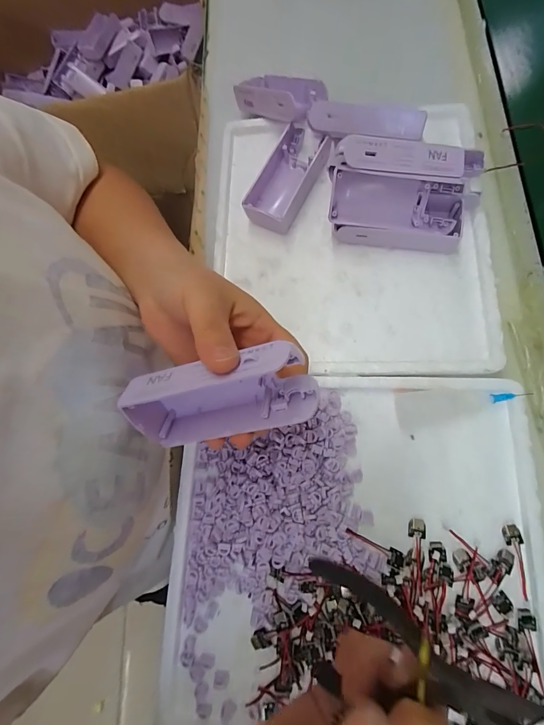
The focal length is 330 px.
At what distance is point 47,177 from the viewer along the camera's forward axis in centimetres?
26.1

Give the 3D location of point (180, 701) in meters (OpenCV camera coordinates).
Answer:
(-0.061, 0.241, 0.263)

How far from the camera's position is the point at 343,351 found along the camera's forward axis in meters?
0.29

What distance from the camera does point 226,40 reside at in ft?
2.00

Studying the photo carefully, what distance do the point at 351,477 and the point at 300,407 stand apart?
105 millimetres

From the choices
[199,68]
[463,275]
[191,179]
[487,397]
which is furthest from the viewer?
[191,179]

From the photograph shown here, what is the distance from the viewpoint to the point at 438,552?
24.0 centimetres

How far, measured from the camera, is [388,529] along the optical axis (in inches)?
9.97

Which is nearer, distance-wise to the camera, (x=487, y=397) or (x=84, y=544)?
(x=84, y=544)

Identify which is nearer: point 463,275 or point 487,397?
point 487,397

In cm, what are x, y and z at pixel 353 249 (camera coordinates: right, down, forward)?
(8.1, -10.9, 30.4)

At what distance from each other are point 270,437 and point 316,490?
2.16 inches

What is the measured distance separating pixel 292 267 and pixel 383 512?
0.738ft

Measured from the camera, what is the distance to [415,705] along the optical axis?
160 millimetres

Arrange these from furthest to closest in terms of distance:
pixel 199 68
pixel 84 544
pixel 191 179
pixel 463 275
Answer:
pixel 191 179 > pixel 199 68 > pixel 463 275 > pixel 84 544

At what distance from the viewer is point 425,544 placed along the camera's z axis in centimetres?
24.6

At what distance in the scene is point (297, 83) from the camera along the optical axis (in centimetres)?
31.9

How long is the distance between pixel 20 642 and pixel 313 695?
0.16 metres

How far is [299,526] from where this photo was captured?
260 mm

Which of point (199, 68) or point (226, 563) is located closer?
point (226, 563)

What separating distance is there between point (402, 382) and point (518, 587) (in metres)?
0.16

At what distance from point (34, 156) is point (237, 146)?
0.630ft

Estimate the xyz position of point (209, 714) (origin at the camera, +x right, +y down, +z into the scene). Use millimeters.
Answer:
(-40, 245, 255)
